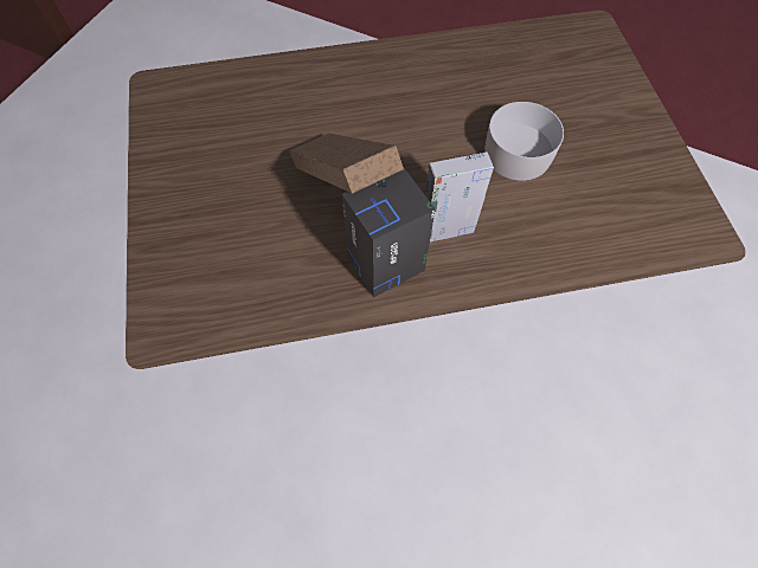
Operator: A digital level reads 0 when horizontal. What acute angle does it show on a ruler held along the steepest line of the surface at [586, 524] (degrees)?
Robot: 0 degrees
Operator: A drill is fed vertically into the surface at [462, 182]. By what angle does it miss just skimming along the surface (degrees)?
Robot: 0 degrees
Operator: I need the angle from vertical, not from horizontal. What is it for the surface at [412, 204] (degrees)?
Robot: 90 degrees
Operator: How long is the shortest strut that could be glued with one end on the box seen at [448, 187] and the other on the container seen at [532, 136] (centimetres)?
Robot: 7.2 cm
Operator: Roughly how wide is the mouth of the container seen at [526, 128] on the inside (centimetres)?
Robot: 7.9 cm
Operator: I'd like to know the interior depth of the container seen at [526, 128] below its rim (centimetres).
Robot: 3.4 cm
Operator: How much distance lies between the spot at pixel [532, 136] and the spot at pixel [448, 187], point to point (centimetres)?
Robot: 20.2 cm
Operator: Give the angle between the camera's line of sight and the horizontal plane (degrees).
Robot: 64 degrees
